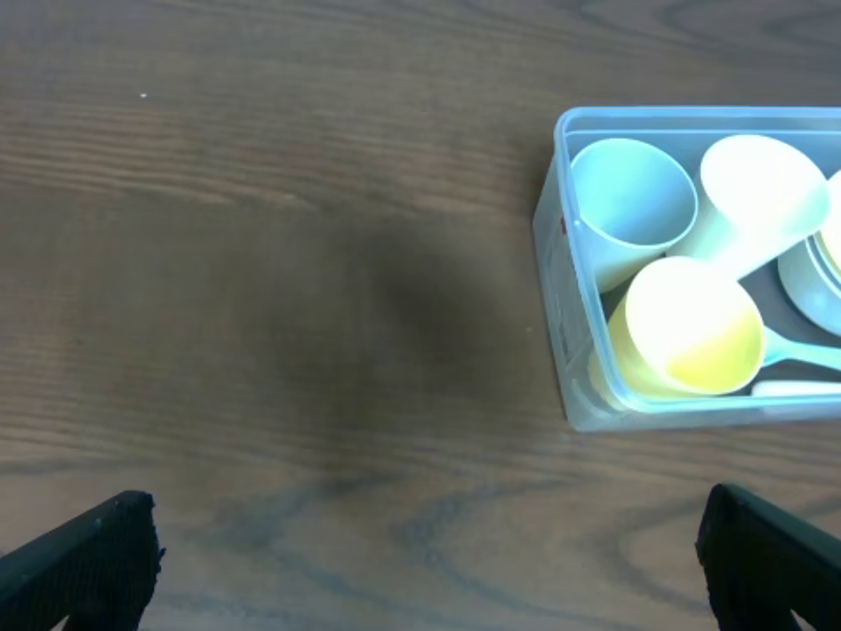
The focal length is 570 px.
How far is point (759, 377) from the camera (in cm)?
37.9
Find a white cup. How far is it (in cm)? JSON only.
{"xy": [766, 195], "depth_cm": 33.6}
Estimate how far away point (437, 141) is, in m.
0.44
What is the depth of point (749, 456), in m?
0.36
